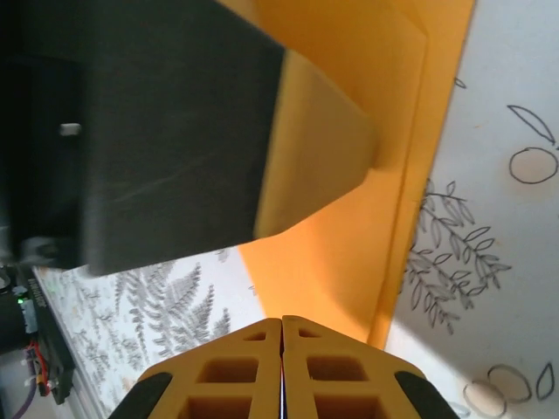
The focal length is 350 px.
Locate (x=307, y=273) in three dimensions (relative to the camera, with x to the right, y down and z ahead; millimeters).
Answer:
(9, 22, 118)

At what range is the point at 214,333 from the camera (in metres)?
0.162

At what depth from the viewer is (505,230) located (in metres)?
0.079

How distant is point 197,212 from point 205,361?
0.101 ft

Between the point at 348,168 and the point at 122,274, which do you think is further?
the point at 122,274

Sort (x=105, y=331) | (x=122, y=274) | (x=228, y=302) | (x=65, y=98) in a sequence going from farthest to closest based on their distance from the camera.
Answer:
(x=105, y=331) → (x=122, y=274) → (x=228, y=302) → (x=65, y=98)

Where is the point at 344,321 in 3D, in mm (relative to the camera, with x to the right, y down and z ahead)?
(21, 36, 111)

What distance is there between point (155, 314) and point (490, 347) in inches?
6.78

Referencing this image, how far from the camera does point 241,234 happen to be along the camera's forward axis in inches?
2.66

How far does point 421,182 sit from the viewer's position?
0.089 m

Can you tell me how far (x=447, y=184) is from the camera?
3.36 inches

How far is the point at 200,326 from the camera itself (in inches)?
6.65

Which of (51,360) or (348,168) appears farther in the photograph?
(51,360)

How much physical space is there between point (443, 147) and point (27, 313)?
428 millimetres

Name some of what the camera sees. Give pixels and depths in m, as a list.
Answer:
- folded paper [350,253]: 0.106 m

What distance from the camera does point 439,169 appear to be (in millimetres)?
86

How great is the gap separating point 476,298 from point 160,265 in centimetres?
15.4

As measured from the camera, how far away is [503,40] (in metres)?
0.074
